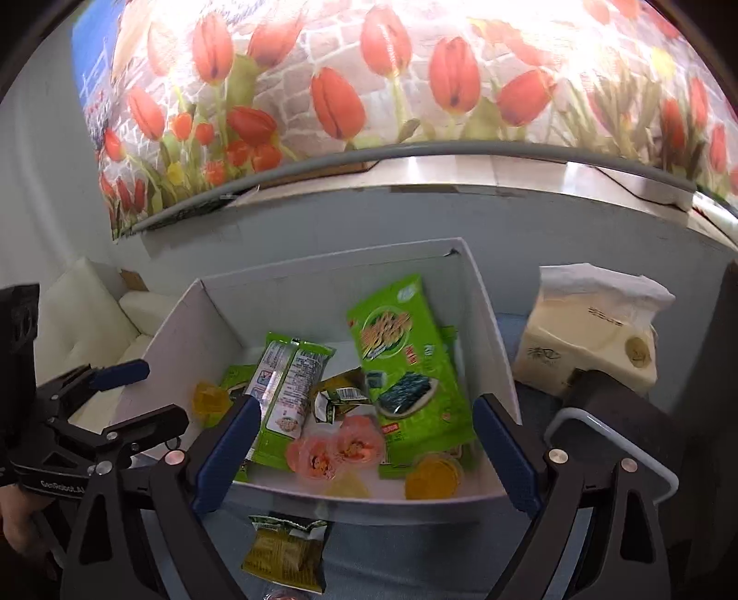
What's the actual width across the yellow-green snack packet @ (424, 413)?
[a] 1.4 inches [b] 5.8 inches [c] 11.9 inches [d] 2.8 inches
d
distance from the white box @ (219, 326) to the yellow-green snack packet @ (424, 413)?
[a] 14.5 inches [b] 10.2 inches
b
The yellow-green snack packet @ (424, 413) — depth?
[a] 8.1 inches [b] 4.6 inches
a
